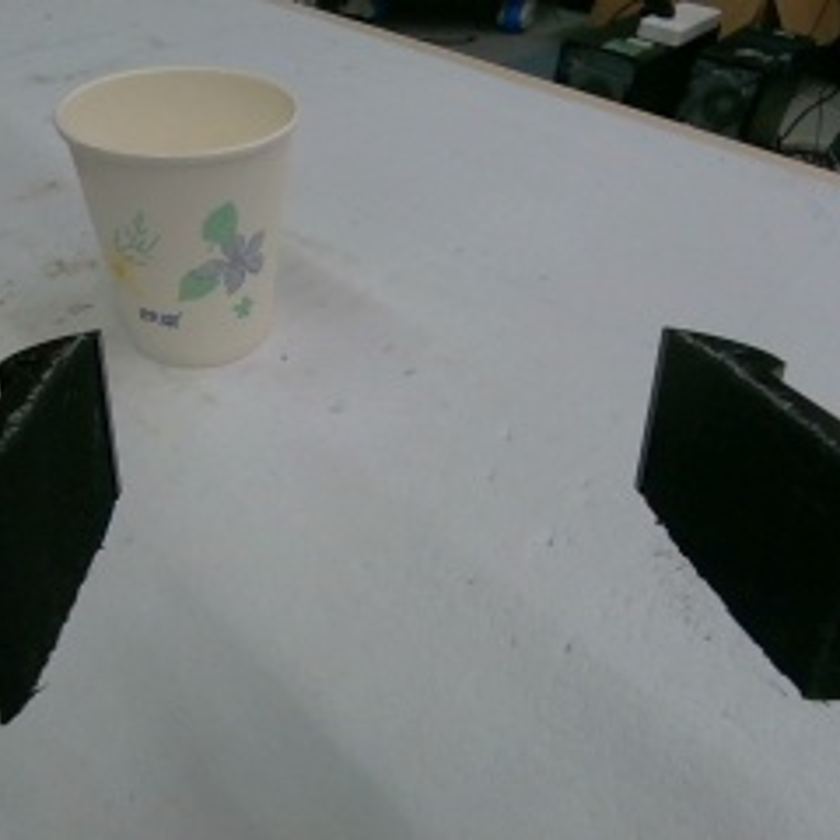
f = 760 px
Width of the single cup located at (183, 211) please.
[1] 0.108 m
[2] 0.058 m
[2] 0.058 m
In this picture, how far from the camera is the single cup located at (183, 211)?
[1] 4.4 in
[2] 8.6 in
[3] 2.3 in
[2] 8.6 in
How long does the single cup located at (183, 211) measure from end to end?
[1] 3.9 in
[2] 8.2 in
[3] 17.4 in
[1] 3.9 in
